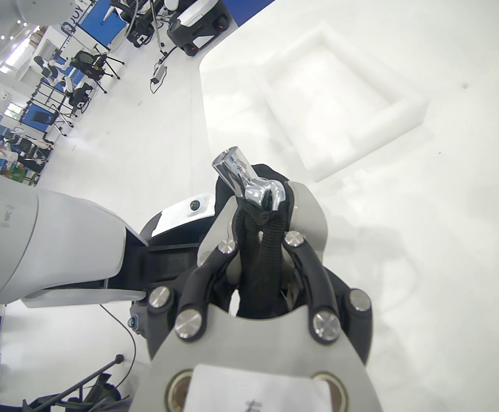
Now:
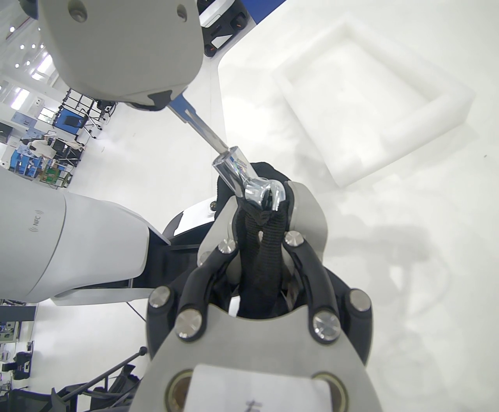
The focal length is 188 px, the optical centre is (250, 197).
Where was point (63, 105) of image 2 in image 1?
[32, 100]
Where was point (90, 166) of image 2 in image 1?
[59, 166]
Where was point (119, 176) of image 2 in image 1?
[92, 176]
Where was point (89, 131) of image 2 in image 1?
[60, 128]
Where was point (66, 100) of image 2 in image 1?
[36, 95]
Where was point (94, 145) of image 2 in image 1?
[64, 144]
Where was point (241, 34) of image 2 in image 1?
[223, 36]
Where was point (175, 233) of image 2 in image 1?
[153, 234]
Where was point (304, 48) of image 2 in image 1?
[283, 53]
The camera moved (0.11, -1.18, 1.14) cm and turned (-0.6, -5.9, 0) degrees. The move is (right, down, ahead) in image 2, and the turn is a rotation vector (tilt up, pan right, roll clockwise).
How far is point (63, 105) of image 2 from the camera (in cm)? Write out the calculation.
In image 1: (32, 100)
Lens distortion: too large to triangulate
Depth ≈ 400.0 cm
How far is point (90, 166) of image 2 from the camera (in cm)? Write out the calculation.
In image 1: (59, 166)
Lens distortion: too large to triangulate
Depth ≈ 373.6 cm
